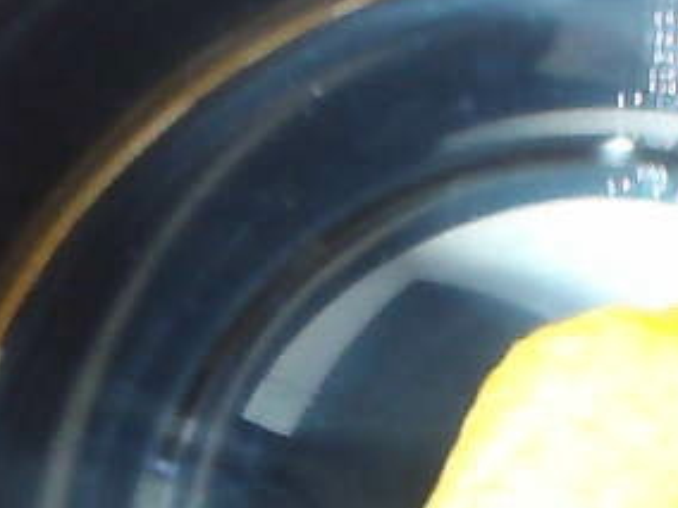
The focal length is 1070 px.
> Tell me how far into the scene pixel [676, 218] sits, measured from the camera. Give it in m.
0.152 meters
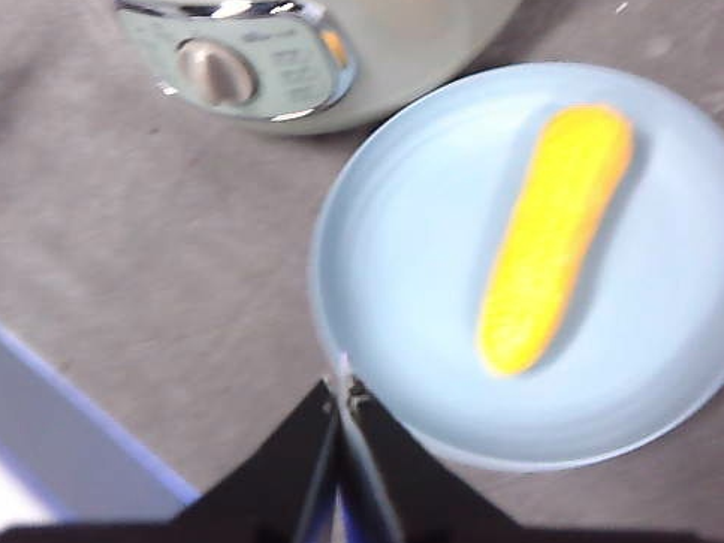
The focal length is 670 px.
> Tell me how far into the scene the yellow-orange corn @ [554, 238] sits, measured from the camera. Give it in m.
0.293 meters
